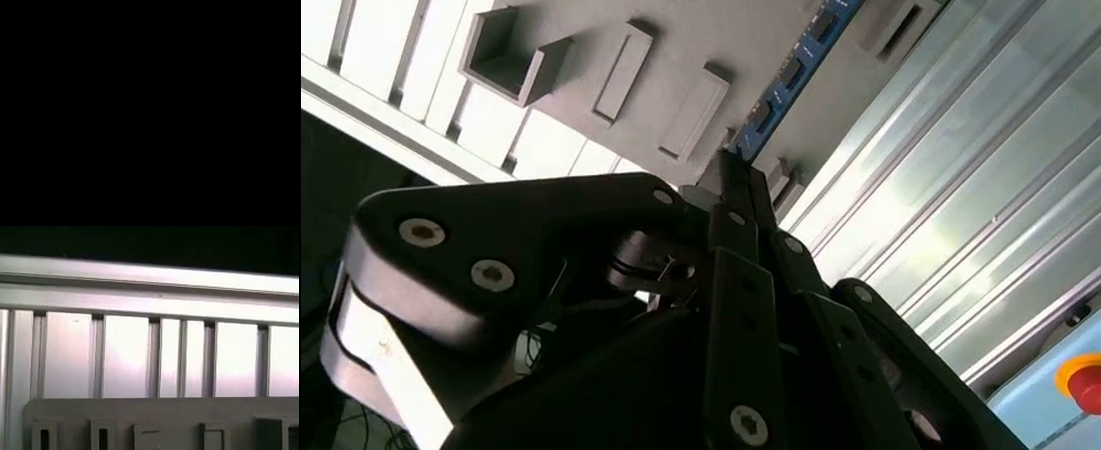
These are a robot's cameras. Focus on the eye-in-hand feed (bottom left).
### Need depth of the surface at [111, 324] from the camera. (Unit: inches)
12.0 inches.

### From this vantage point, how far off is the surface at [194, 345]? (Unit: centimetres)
31.1 centimetres.

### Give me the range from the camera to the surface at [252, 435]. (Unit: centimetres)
30.1 centimetres.

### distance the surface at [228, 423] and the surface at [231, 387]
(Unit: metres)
0.026 metres.

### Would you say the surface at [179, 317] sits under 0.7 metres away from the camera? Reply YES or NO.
YES.

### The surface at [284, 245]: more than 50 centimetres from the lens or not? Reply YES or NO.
YES.

